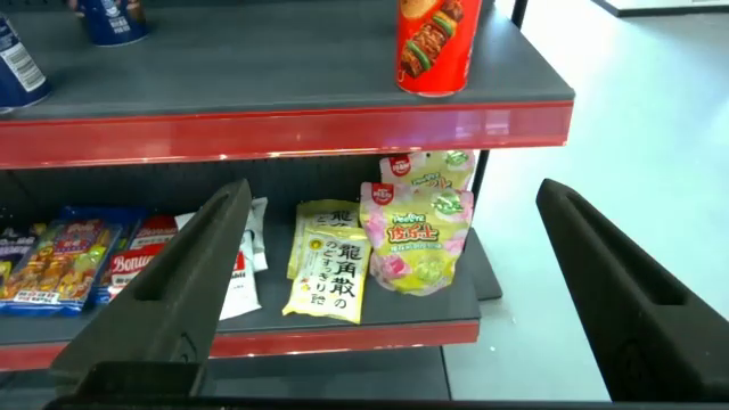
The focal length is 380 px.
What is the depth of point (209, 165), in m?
0.757
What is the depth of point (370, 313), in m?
0.649
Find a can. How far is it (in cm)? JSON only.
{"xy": [436, 22], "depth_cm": 28.1}
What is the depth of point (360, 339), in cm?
64.4
